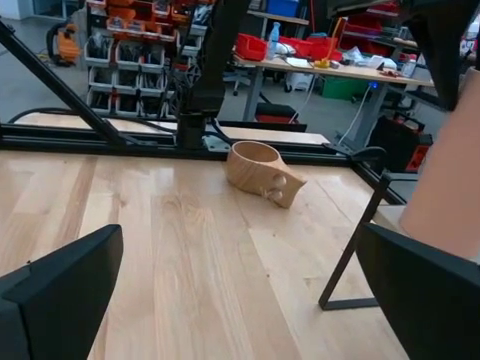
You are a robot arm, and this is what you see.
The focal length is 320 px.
Answer false or true: in the wrist camera view, the gripper is to the right of the wooden handled mug.
Answer:
false
If this photo were rotated 180 degrees, would the wooden handled mug end up to the left or right of the orange cup?
Answer:
right
To bring the orange cup to the middle of the view, should the viewport pan right or left?
Answer:
right
